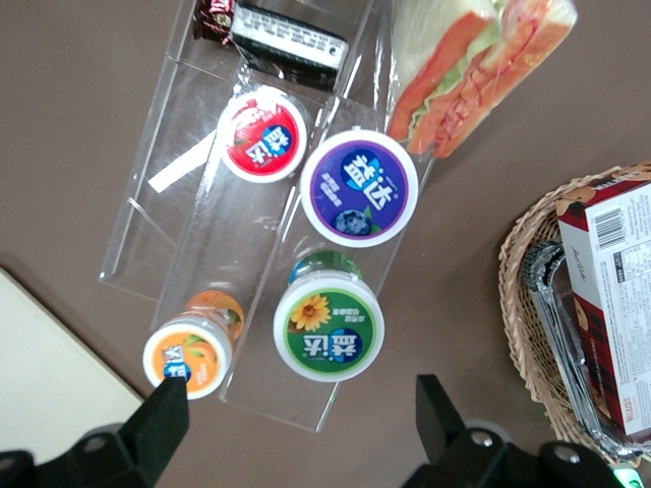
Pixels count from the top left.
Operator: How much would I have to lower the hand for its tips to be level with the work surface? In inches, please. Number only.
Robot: 10.6
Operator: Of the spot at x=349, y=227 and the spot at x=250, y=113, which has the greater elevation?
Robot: spot at x=349, y=227
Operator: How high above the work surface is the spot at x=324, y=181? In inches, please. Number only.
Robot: 9.1
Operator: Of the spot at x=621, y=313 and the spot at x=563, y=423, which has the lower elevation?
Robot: spot at x=563, y=423
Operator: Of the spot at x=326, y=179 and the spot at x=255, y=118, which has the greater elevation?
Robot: spot at x=326, y=179
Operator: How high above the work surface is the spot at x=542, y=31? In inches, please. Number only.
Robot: 9.7
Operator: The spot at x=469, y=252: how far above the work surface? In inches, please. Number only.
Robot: 0.0
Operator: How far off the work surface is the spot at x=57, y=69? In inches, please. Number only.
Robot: 0.0
